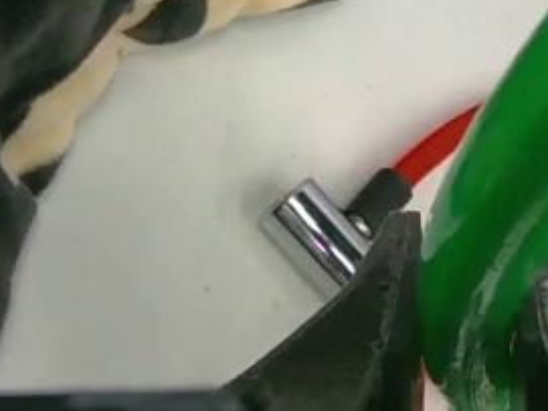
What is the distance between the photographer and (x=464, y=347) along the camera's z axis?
0.105 meters

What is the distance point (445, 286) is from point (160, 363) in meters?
0.213

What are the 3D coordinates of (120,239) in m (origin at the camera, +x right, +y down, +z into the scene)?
(-0.048, 0.011, 0.308)

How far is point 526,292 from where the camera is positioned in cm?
9.9

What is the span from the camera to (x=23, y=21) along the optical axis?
0.198 meters

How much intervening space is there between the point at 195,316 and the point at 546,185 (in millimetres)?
239

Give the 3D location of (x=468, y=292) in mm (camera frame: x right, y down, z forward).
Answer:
(22, 10, 97)

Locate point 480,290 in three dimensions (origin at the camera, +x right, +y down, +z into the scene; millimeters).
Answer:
(23, 10, 96)

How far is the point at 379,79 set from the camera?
36.8 centimetres

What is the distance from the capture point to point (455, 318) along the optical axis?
10.1cm

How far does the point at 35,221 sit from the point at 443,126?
6.32 inches

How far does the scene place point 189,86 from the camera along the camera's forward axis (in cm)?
33.3

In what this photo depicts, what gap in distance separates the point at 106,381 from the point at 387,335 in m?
0.212

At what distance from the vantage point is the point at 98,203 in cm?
30.8

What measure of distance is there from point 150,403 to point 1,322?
0.802ft

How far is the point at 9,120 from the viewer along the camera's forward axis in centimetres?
25.5

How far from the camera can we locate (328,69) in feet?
1.179
